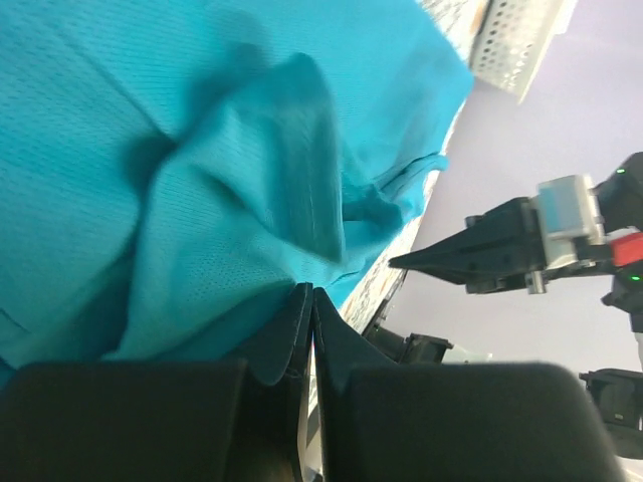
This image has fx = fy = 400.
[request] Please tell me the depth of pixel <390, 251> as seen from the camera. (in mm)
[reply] 582 mm or so.
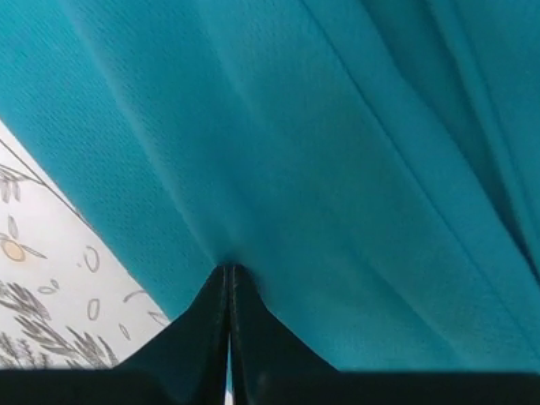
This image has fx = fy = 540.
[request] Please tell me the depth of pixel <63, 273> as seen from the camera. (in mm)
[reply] 180 mm or so.
